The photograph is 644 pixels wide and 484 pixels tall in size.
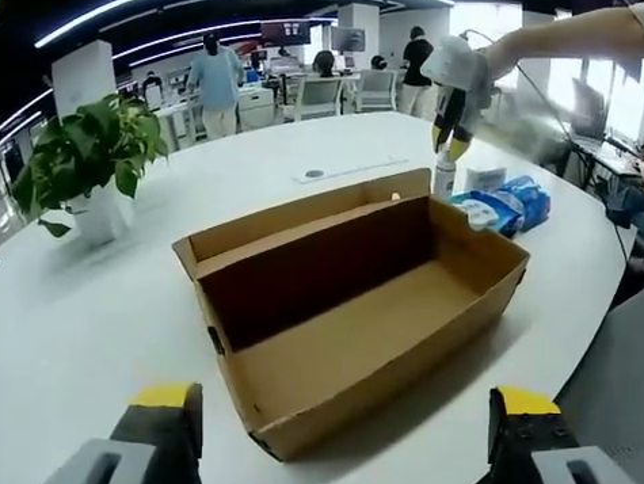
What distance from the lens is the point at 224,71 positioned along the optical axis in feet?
7.305

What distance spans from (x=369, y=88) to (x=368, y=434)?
339.3 cm

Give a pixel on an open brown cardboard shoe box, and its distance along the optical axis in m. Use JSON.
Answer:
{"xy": [354, 311], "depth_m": 0.312}

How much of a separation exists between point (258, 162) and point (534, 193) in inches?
25.97

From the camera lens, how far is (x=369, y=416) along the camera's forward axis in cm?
21.3

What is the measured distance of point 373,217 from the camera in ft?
1.039

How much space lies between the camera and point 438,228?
0.342 meters

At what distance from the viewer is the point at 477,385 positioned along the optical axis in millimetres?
220

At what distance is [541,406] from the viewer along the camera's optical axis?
7.1 cm

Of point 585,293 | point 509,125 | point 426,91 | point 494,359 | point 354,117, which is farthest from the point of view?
point 509,125

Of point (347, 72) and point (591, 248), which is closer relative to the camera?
point (591, 248)

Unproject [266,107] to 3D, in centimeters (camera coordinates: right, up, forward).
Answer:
(-62.7, 146.2, 283.9)

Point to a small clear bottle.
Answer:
(446,180)

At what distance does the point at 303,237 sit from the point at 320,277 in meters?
0.055

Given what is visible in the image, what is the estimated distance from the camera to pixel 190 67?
2.160m

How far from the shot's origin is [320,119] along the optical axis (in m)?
1.122

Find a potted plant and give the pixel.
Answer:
(90,162)

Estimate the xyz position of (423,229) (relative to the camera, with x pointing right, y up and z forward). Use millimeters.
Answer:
(133, 17, 360)

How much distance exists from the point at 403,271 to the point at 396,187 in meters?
0.130

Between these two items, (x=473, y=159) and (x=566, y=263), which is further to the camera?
(x=473, y=159)
